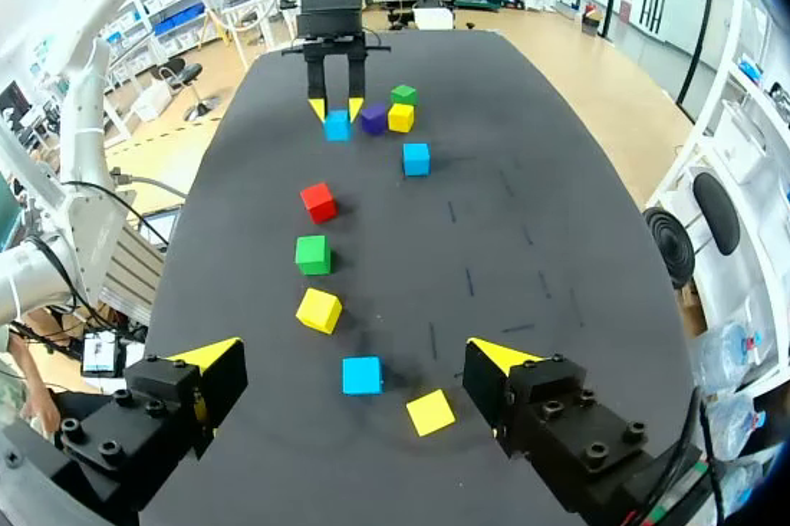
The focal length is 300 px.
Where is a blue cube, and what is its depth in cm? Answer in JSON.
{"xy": [361, 370], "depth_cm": 23.2}
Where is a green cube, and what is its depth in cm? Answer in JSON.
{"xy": [313, 250], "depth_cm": 30.2}
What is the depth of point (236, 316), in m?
0.30
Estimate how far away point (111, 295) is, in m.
0.49
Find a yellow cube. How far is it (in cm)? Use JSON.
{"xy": [319, 311], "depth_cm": 26.5}
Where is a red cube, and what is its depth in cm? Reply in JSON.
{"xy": [319, 203], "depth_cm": 33.4}
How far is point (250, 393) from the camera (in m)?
0.26
